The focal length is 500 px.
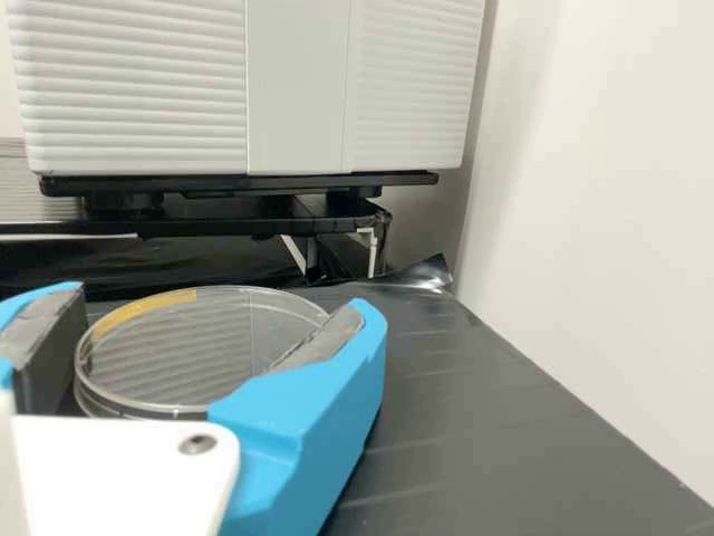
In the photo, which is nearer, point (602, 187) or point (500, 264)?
point (602, 187)

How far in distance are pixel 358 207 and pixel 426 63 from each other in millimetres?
135

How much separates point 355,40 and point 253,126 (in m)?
0.094

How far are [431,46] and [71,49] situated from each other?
0.797 ft

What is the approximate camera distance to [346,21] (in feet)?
1.132

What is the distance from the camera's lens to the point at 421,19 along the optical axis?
371 millimetres

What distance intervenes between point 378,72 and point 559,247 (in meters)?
0.183

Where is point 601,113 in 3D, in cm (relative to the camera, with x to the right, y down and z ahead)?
(15.5, -9.7, 31.9)

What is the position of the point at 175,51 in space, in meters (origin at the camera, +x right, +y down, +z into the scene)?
(-0.109, -0.130, 0.306)

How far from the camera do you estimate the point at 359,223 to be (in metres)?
0.430

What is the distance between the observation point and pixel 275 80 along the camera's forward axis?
0.338 metres

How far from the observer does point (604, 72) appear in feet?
1.031

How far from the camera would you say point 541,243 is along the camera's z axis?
1.251 feet

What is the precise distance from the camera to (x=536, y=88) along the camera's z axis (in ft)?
1.217

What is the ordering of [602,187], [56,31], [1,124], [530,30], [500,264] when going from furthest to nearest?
[1,124] → [500,264] → [530,30] → [602,187] → [56,31]

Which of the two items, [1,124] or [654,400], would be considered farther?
[1,124]

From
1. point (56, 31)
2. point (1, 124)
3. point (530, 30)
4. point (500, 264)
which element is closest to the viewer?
point (56, 31)

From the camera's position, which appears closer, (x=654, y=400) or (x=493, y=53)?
(x=654, y=400)

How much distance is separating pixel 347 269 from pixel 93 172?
282 mm

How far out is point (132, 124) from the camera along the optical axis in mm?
309

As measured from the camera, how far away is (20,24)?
0.872 ft

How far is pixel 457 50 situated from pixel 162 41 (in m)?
0.221

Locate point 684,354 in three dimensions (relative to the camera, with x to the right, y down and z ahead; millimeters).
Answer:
(185, 49, 285)
